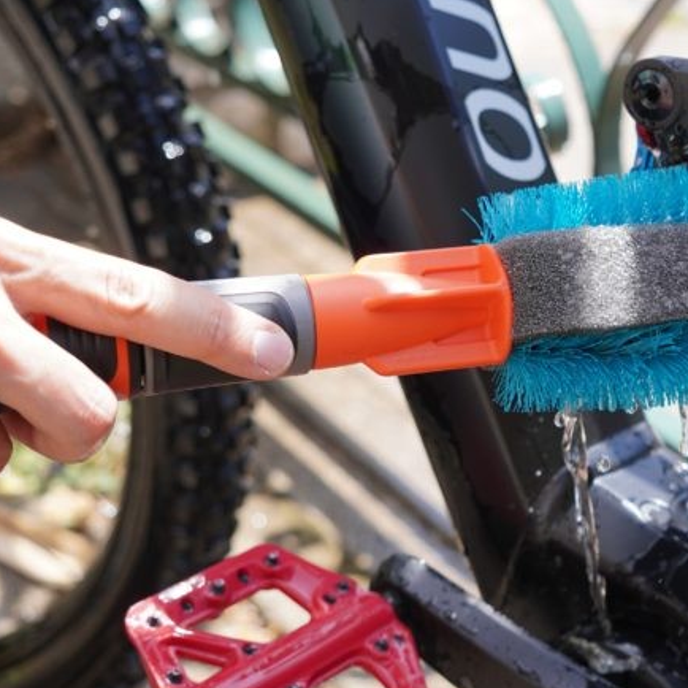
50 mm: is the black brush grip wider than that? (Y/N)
N
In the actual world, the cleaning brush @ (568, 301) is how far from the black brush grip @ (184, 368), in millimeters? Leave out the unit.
117
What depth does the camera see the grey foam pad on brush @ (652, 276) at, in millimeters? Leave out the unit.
746
